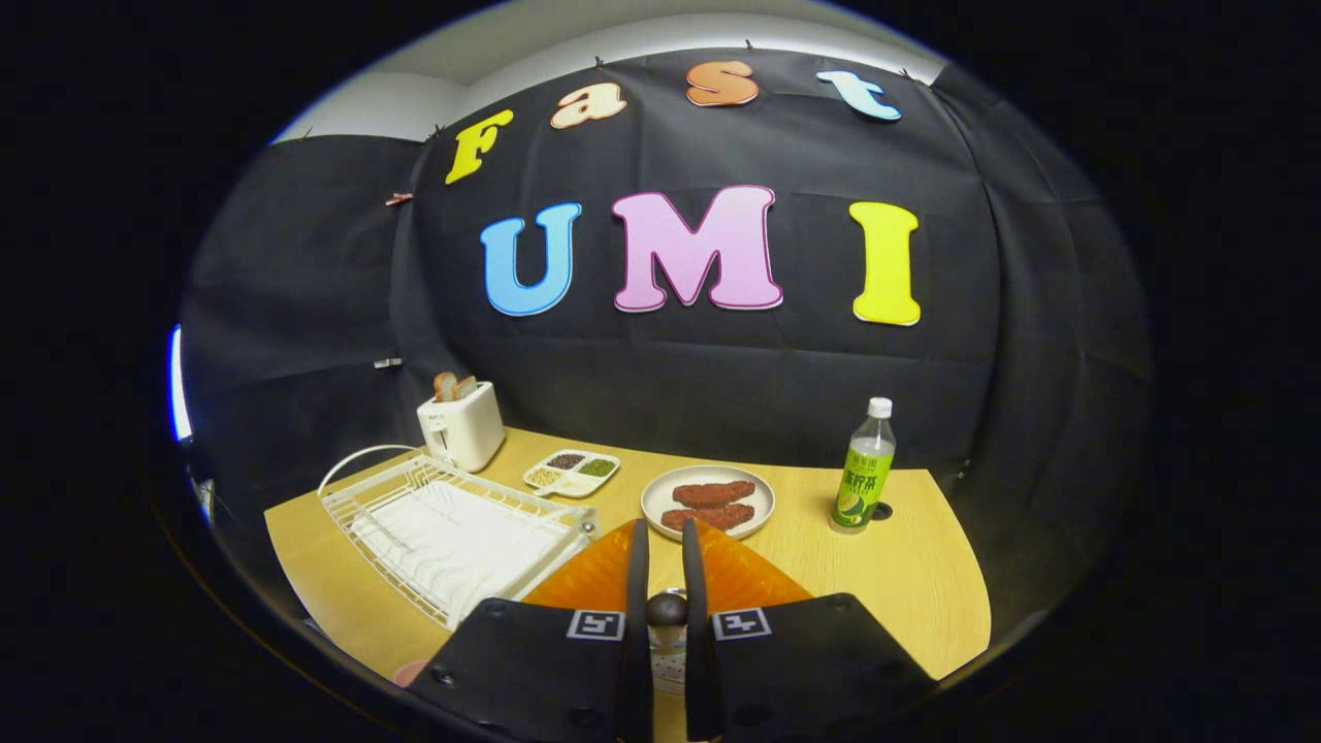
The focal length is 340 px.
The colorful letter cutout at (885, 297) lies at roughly 557mm from the camera.
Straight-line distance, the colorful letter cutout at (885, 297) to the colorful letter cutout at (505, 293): 869mm.
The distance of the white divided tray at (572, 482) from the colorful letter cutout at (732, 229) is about 613mm.
